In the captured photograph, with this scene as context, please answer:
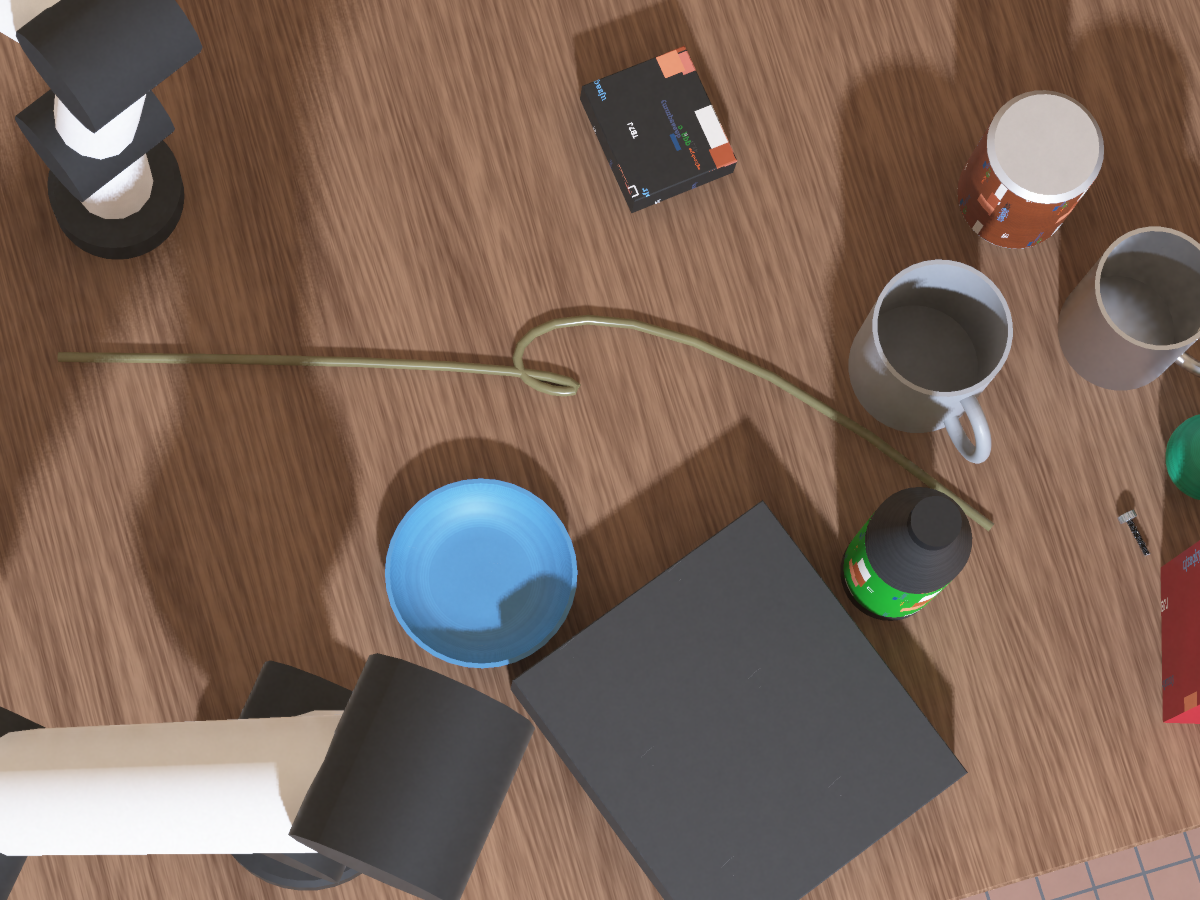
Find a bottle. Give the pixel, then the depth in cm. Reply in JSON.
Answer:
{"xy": [906, 553], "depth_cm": 175.3}

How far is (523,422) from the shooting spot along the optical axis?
1.904 m

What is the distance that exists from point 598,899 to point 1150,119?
633 millimetres

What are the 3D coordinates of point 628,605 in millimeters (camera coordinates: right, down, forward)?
(18, 96, 1837)

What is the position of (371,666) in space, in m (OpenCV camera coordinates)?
(-0.115, 0.109, 1.492)

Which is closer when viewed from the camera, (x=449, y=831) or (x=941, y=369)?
(x=449, y=831)

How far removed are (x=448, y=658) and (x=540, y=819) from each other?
0.380 ft

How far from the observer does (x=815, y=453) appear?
191.2 centimetres

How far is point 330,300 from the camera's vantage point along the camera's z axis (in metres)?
1.913

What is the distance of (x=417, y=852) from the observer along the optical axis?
1454mm

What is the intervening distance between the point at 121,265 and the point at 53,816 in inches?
17.13

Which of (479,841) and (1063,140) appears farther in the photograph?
(1063,140)

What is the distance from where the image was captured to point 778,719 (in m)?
1.828

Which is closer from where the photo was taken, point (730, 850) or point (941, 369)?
point (730, 850)

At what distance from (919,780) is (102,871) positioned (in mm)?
506

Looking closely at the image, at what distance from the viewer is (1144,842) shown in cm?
187.3

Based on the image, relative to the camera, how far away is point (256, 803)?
4.986ft

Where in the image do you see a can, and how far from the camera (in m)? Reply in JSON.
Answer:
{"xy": [1030, 169], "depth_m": 1.845}

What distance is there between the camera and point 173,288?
190.8cm
